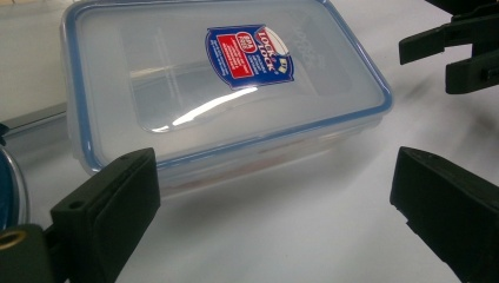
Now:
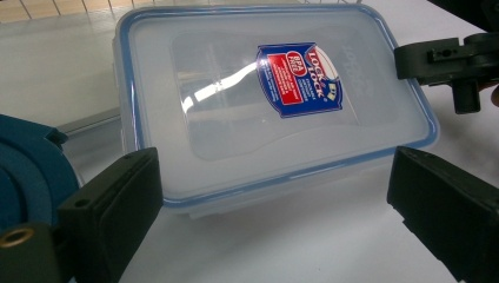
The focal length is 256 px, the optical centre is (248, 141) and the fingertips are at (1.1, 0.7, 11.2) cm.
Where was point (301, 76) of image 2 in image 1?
[252, 52]
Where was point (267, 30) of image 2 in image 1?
[216, 15]
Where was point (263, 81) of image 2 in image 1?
[212, 59]
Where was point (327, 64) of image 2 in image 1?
[277, 42]
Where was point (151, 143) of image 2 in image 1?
[98, 130]
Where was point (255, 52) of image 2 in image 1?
[205, 34]
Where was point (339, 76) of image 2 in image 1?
[290, 51]
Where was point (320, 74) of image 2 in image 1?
[271, 51]
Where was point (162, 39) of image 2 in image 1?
[111, 27]
